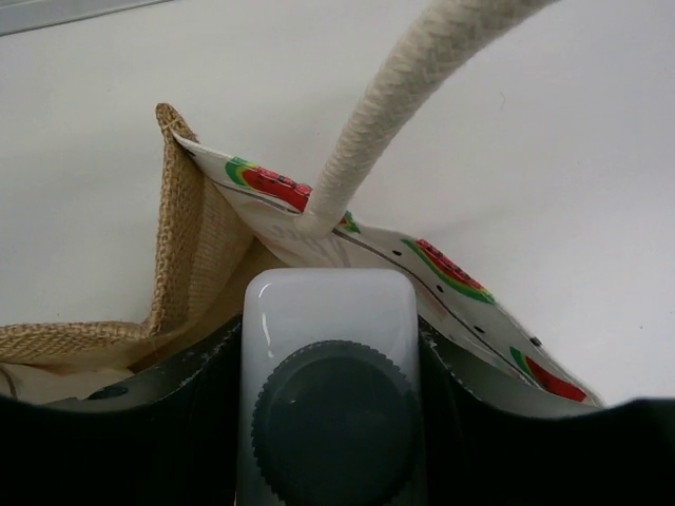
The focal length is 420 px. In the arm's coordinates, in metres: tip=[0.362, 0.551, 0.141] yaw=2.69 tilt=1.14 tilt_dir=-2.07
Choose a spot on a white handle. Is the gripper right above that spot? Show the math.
White handle: at (454, 28)
Spot straight below the gripper: (327, 312)
Gap right in the image ≈ 0.008 m
Gap up in the image ≈ 0.025 m
Image right, in the arm's axes = (cos(yaw), sin(yaw)) = (cos(2.69), sin(2.69)) = (-0.900, 0.436)
Image up, in the arm's axes = (-sin(yaw), cos(yaw)) = (-0.436, -0.900)
Move = gap right × image right + gap up × image up = 0.008 × (-0.900, 0.436) + 0.025 × (-0.436, -0.900) = (-0.018, -0.019) m
New position = tip + move = (0.362, 0.551) + (-0.018, -0.019) = (0.344, 0.532) m
Length of the move = √((-0.018)² + (-0.019)²) = 0.026 m
Lined up (within 0.02 m)? 0.026 ≥ 0.02, so no
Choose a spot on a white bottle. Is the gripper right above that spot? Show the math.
White bottle: at (331, 434)
Spot straight below the gripper: (327, 312)
Gap right in the image ≈ -0.004 m
Gap up in the image ≈ -0.032 m
Image right, in the arm's axes = (cos(yaw), sin(yaw)) = (cos(2.69), sin(2.69)) = (-0.900, 0.436)
Image up, in the arm's axes = (-sin(yaw), cos(yaw)) = (-0.436, -0.900)
Move = gap right × image right + gap up × image up = -0.004 × (-0.900, 0.436) + (-0.032) × (-0.436, -0.900) = (0.018, 0.027) m
New position = tip + move = (0.362, 0.551) + (0.018, 0.027) = (0.380, 0.578) m
Length of the move = √(0.018² + 0.027²) = 0.032 m
Lined up (within 0.02 m)? 0.032 ≥ 0.02, so no
